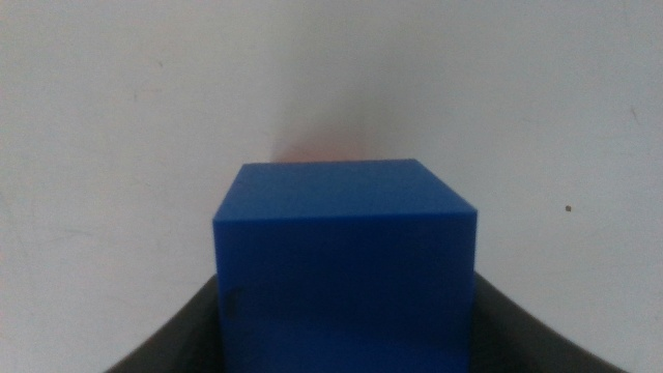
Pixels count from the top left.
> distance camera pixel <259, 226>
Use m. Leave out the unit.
0.096
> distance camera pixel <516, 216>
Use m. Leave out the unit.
0.248
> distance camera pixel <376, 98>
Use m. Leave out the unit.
0.236
